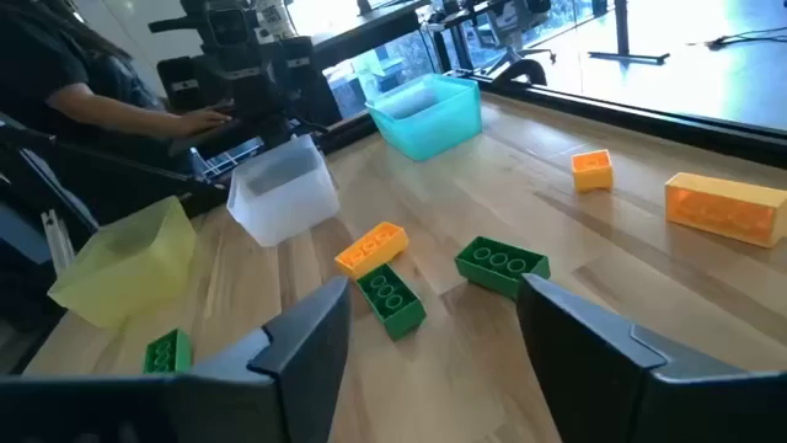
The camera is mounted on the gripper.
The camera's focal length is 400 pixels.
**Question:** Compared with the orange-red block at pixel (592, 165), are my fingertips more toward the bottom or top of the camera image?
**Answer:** bottom

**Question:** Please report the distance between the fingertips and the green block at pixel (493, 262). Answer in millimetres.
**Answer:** 201

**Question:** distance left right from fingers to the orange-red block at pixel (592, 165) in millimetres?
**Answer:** right: 161

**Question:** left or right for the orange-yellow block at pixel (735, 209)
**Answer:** right

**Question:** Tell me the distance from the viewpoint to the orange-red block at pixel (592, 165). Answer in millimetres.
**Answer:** 356

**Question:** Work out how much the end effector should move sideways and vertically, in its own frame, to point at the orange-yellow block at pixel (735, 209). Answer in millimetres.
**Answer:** right: 205 and down: 25

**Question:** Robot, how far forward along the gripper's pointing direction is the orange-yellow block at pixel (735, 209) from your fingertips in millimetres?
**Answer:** 146

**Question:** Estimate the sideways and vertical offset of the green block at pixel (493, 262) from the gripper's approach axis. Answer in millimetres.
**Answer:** right: 60 and down: 78

